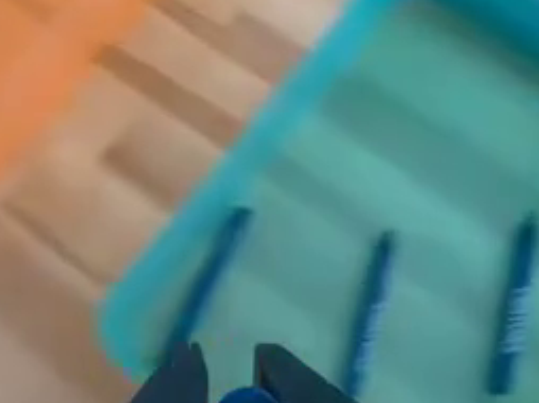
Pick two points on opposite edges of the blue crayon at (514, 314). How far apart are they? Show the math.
True span ≈ 8.9 cm
Edges: (500, 393), (533, 215)
Span in pixels = √((533 - 500)² + (393 - 215)²) = 181 px
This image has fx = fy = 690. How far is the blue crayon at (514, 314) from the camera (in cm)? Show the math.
Depth = focal length · true span / span in pixels = 690 · 8.9 / 181 = 33.9 cm
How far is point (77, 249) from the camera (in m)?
0.330
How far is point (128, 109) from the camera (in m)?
0.350
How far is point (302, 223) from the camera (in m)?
0.333
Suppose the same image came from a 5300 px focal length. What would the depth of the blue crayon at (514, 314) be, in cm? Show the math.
Depth = focal length · true span / span in pixels = 5300 · 8.9 / 181 = 260.6 cm
